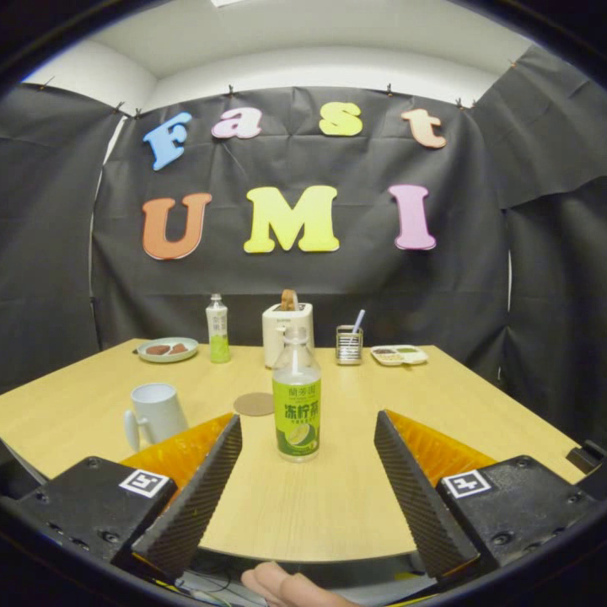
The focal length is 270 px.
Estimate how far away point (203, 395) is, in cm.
51.0
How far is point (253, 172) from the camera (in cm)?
95.2
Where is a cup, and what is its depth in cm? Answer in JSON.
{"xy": [153, 397], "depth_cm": 32.7}
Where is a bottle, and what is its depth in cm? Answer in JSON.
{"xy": [295, 369], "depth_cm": 30.6}
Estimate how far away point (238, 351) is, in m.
0.869
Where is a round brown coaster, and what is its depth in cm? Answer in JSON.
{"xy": [255, 403], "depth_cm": 48.7}
